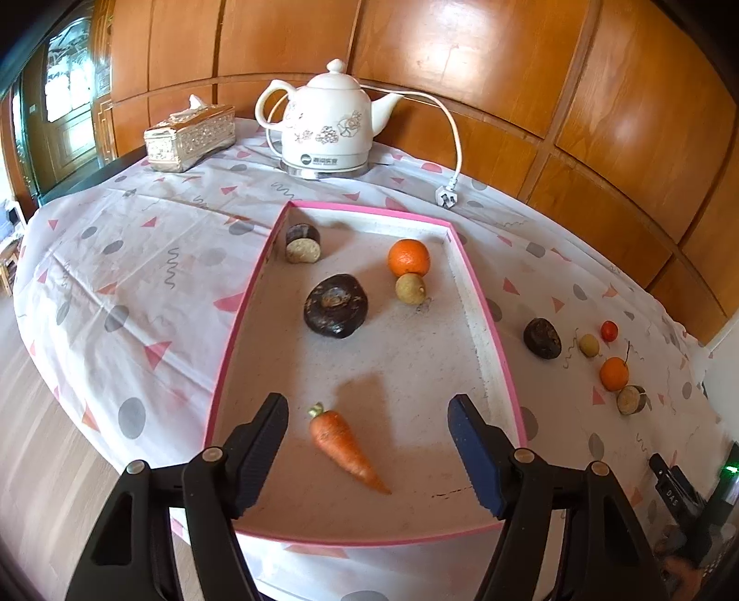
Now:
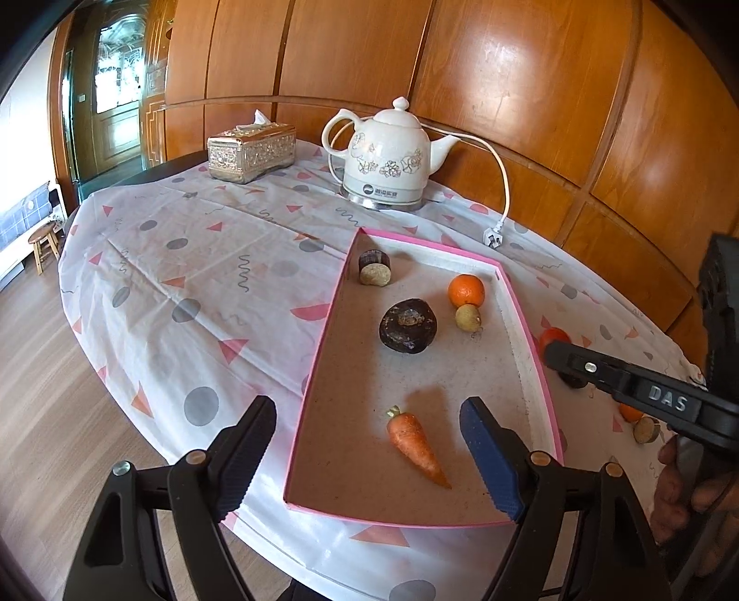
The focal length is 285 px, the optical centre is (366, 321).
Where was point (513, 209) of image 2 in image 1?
[469, 165]
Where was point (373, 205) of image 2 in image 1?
[312, 174]
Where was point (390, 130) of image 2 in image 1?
[324, 94]
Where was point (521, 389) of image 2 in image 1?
[479, 367]
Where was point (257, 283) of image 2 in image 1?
[184, 277]
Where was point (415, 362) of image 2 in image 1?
[347, 346]
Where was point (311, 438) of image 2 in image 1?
hidden
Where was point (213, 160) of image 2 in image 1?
[151, 153]
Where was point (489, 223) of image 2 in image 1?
[443, 181]
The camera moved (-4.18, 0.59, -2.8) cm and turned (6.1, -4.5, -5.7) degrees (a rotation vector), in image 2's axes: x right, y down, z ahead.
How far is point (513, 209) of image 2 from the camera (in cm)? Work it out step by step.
Same point in image 1: (469, 165)
Lens distortion: too large to triangulate
Estimated depth ≈ 47.9 cm
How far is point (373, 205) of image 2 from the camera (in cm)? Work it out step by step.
Same point in image 1: (312, 174)
Lens distortion: too large to triangulate
Estimated depth ≈ 44.7 cm
